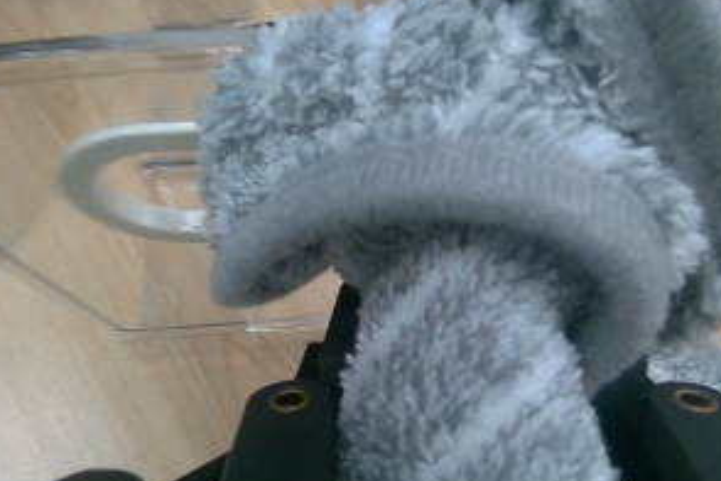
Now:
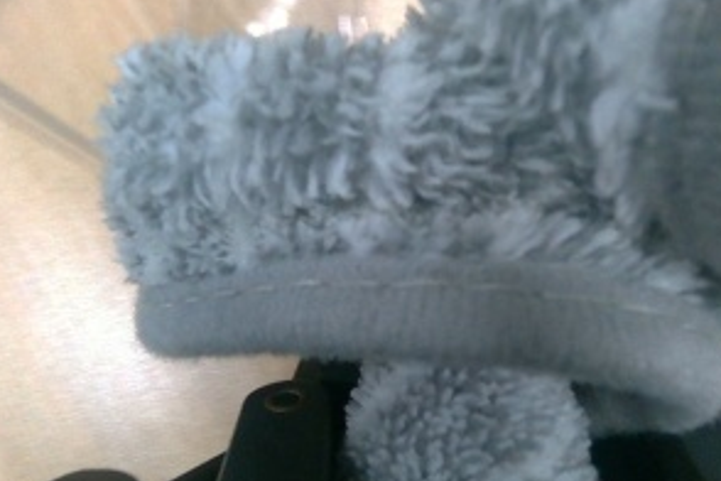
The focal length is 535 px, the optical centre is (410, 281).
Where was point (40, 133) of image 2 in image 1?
[52, 295]
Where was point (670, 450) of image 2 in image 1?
on the gripper
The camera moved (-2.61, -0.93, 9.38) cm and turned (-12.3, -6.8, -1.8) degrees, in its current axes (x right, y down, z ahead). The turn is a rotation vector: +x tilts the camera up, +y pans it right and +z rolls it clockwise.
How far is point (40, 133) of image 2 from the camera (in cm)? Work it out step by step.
In image 1: (52, 295)
Lens distortion: small
Without the rotation = (52, 295) rotated by (12.3, 6.8, 1.8) degrees = (133, 172)
Disparity in x = 133 - 40 = 93 px
Pixels from centre = 133 - 410 = -277 px
Depth = (focal length * move right - pixels from centre * move ahead) / disparity = (535 * (-2.61) - (-277) * 9.38) / 93 = (-1396.35 - (-2598.26)) / 93 = 1201.91 / 93 = 12.9 cm
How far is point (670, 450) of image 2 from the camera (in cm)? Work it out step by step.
In image 1: it moves with the camera, so can't triangulate
Estimated depth ≈ 6.5 cm
